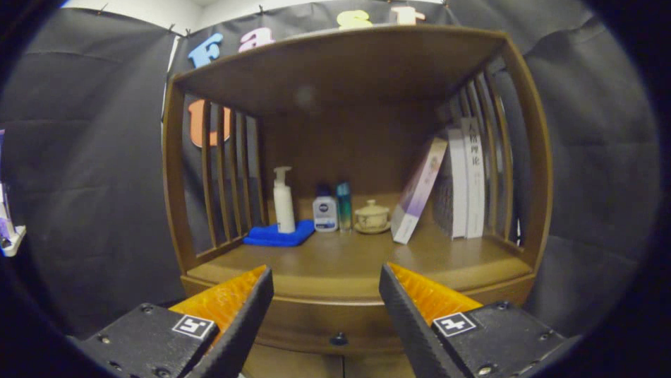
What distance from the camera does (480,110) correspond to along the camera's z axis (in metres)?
0.347

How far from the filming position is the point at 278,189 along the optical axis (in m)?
0.541

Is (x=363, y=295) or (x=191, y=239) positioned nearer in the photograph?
(x=363, y=295)

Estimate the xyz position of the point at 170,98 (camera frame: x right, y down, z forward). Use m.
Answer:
(-0.284, -0.174, 0.282)

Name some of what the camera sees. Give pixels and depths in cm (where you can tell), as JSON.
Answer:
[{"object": "countertop", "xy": [357, 266], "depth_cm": 35.7}, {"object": "white pump bottle", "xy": [283, 200], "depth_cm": 54.1}, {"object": "book", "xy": [419, 191], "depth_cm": 41.7}, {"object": "wooden cabinet", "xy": [533, 152]}, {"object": "pale lidded cup", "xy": [372, 216], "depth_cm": 51.0}, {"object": "drawer", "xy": [328, 326], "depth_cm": 25.5}]

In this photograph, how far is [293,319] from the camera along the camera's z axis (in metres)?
0.261

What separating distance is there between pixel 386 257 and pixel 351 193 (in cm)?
25.2

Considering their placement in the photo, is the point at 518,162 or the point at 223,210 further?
the point at 518,162

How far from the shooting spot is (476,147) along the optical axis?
37.2 cm

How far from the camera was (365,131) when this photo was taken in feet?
1.863

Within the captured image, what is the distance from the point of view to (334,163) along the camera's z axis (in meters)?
0.591

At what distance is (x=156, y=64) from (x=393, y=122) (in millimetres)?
1417

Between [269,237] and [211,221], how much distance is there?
0.142m

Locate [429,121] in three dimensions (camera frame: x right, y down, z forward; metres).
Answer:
(0.248, -0.200, 0.536)

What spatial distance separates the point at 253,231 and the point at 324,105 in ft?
1.284

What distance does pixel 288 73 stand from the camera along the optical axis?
33.6cm

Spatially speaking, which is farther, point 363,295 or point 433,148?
point 433,148

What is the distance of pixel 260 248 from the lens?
459 millimetres
